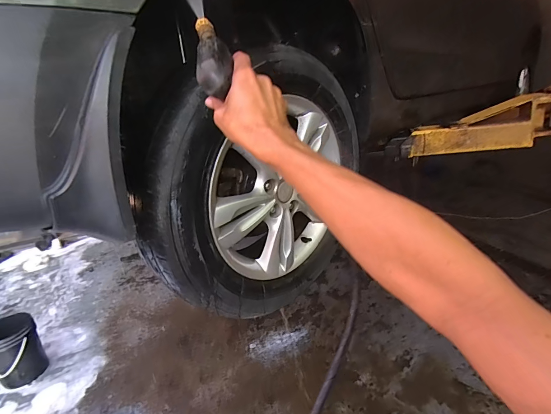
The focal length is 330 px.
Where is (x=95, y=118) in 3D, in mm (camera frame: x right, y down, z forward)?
(-257, -126, 475)

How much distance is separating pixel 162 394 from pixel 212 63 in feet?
6.778

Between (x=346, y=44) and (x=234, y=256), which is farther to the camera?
(x=346, y=44)

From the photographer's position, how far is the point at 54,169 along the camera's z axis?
1.548 feet

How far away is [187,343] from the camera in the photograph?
7.403 feet

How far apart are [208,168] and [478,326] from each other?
20.68 inches

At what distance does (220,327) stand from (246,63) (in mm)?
2245

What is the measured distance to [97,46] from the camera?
455 mm

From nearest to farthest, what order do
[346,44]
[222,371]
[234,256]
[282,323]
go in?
[234,256], [346,44], [222,371], [282,323]

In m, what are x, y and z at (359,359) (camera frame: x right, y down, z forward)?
(0.522, 0.941, 2.065)

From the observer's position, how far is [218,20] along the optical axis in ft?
3.303

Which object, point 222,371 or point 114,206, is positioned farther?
point 222,371

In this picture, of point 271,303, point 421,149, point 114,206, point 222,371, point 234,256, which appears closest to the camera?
point 114,206

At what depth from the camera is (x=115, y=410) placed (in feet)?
6.067

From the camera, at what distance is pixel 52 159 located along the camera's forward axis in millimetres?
468

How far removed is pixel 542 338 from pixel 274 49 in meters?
0.685

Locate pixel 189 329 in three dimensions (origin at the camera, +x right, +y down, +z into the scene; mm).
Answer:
(-610, 870, 2374)

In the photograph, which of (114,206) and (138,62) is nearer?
(114,206)

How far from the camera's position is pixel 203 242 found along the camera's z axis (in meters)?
0.684

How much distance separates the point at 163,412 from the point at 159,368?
1.058 ft

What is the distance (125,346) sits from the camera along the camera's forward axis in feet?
7.535

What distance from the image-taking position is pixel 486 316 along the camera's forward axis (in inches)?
9.78

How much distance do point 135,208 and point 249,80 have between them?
1.283ft
